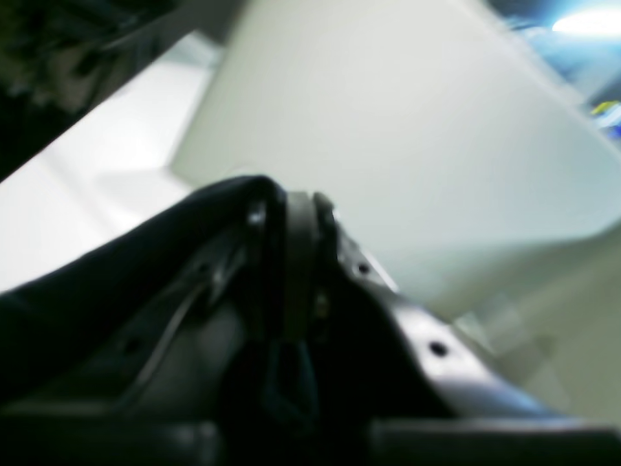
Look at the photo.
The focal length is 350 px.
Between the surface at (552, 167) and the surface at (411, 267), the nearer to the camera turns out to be the surface at (552, 167).
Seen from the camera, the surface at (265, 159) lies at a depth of 60.2 centimeters.
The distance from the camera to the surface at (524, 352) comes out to 84.3 centimeters.
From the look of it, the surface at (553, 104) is 54.0 centimeters from the camera.
